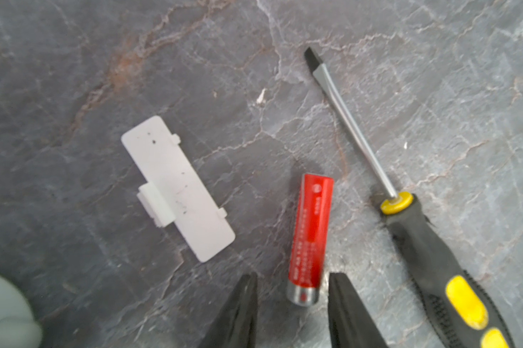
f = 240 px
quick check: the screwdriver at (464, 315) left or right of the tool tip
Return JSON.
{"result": "right"}
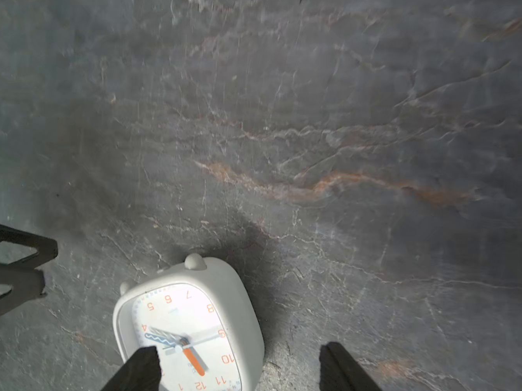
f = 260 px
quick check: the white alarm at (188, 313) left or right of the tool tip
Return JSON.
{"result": "left"}
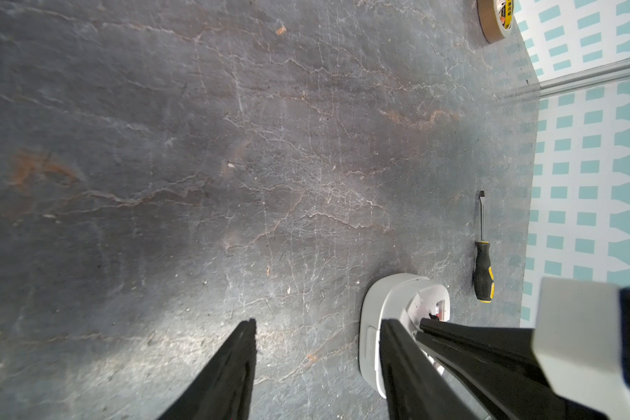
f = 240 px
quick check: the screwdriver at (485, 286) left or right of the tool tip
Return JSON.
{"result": "right"}
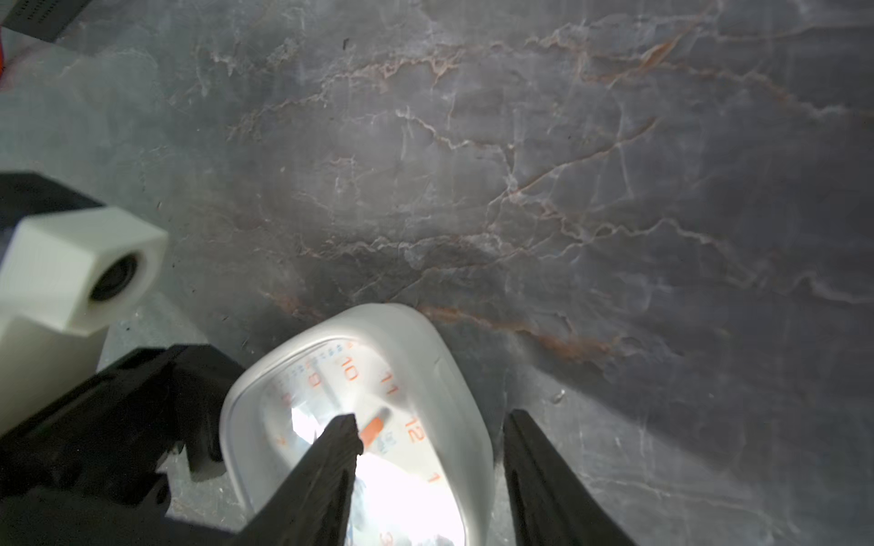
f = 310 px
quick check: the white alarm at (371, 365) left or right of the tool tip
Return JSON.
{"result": "left"}
